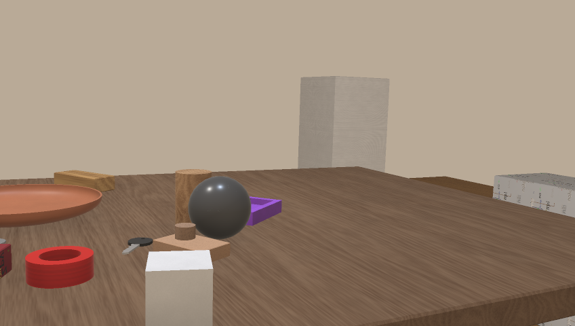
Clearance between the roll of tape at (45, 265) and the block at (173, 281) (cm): 8 centimeters
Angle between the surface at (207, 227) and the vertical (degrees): 27°
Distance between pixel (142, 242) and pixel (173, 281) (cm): 21 centimeters
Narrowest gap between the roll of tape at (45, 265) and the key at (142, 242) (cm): 5 centimeters
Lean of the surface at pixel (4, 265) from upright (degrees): 0°
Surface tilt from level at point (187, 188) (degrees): 90°
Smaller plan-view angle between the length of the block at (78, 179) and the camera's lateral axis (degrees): 30°
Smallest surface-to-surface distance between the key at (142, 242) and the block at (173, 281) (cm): 14 centimeters
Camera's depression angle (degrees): 7°
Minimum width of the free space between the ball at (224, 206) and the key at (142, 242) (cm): 4 centimeters
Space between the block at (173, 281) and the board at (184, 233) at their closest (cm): 9 centimeters
